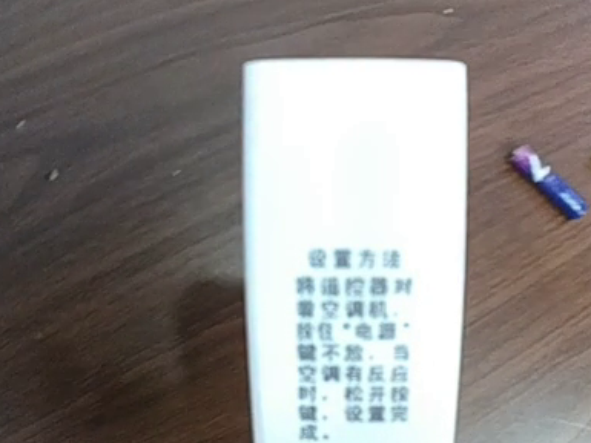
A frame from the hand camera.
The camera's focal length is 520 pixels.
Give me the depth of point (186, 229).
approximately 194 mm

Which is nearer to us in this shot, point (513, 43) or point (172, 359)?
point (172, 359)

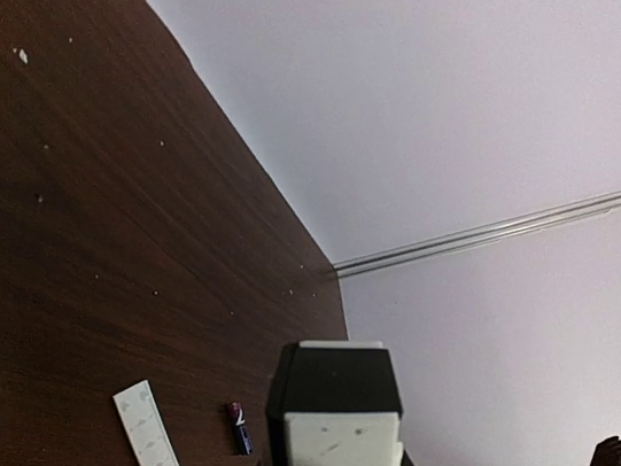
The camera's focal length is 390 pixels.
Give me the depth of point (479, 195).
approximately 726 mm

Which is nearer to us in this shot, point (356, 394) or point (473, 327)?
point (356, 394)

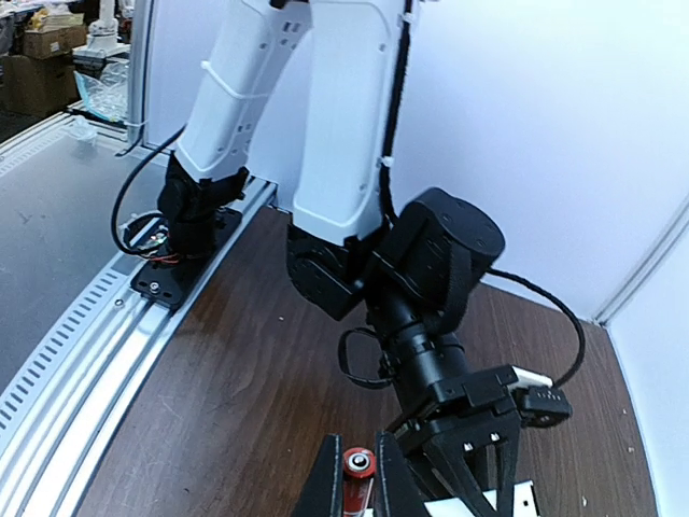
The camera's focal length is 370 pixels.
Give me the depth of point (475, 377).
approximately 202 mm

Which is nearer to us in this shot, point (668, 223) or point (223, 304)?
point (223, 304)

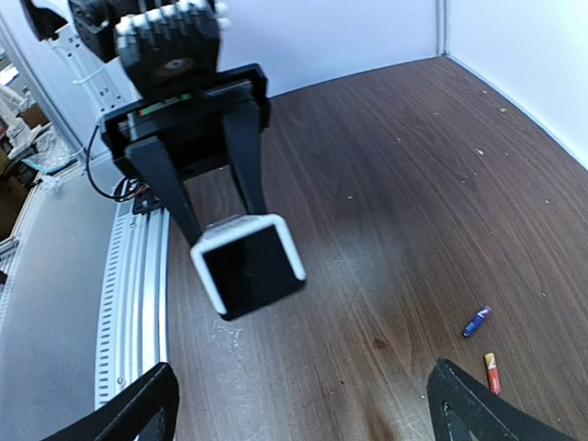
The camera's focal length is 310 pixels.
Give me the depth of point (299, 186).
approximately 477 mm

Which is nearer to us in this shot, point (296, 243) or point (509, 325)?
point (509, 325)

